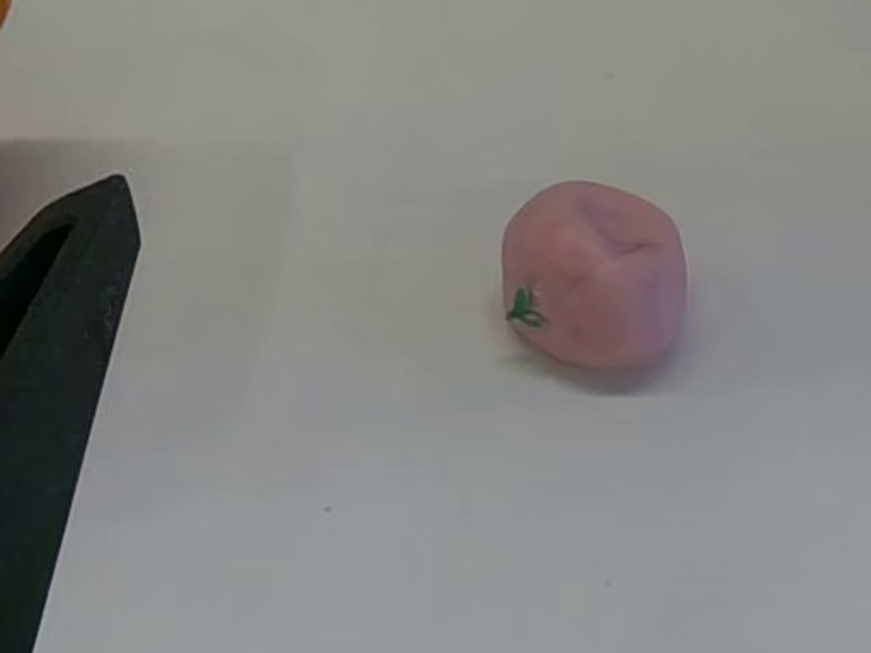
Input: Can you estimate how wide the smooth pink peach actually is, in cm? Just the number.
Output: 6.1
